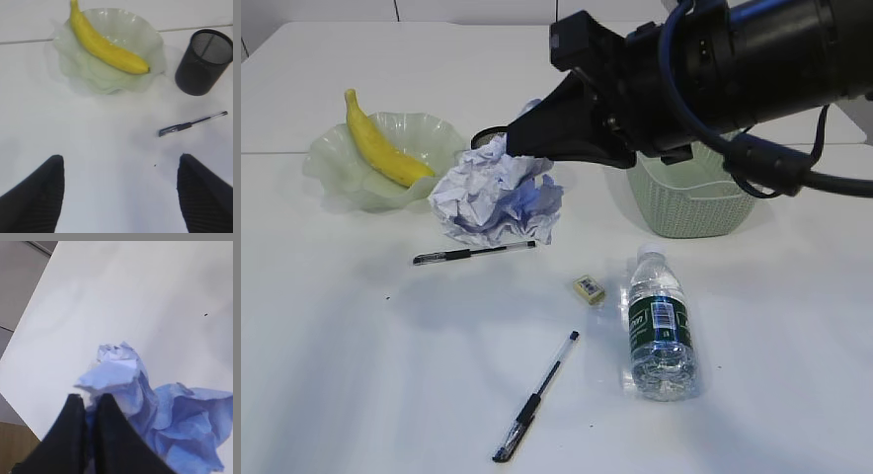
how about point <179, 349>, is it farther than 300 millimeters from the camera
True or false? True.
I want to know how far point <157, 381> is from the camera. 445 millimeters.
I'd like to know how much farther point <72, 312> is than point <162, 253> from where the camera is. 117 millimeters.
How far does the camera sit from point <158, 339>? 465 millimeters.
